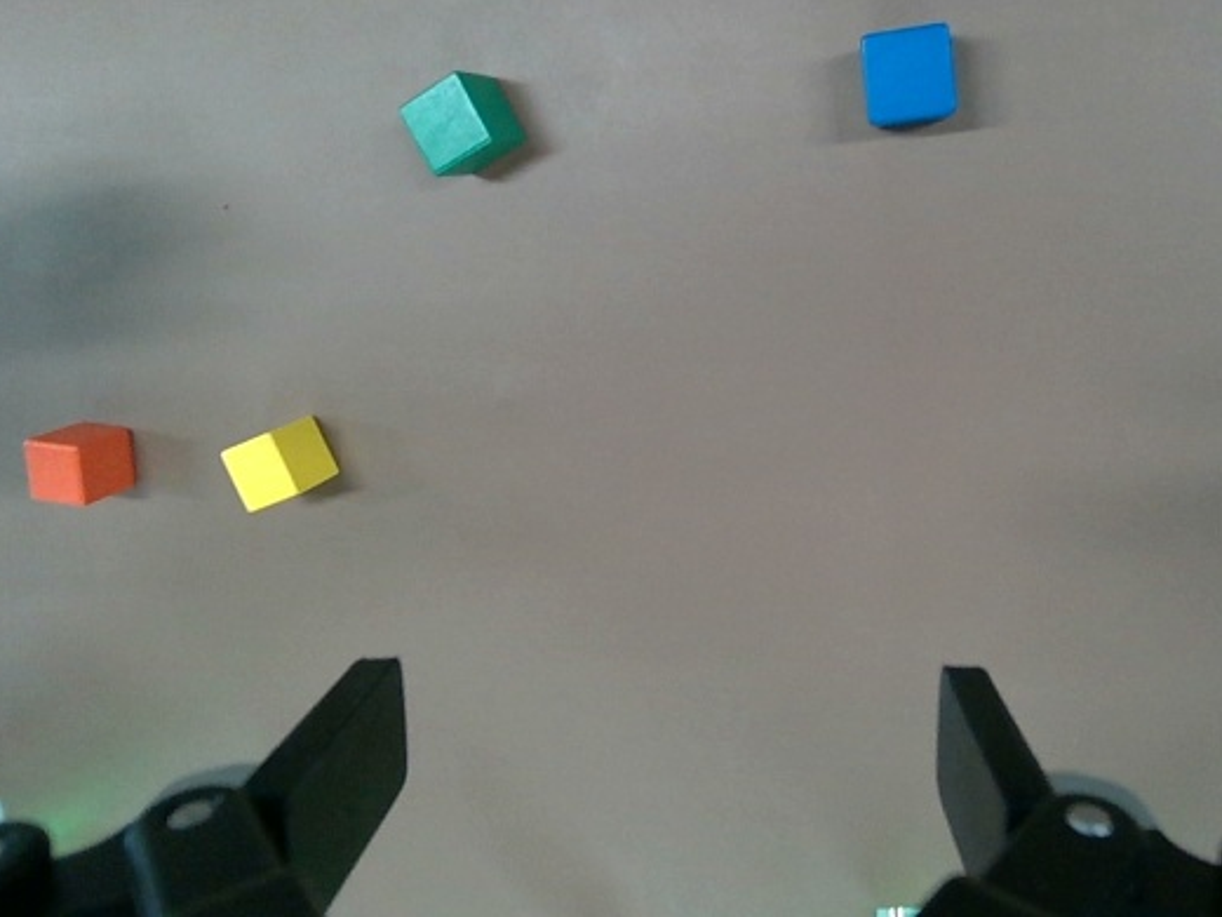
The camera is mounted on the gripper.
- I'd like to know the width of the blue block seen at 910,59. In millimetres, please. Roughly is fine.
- 47 millimetres
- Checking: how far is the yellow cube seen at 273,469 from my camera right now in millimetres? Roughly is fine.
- Roughly 661 millimetres.
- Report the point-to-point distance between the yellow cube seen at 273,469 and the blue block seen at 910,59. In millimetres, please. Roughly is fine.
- Somewhere around 525 millimetres.
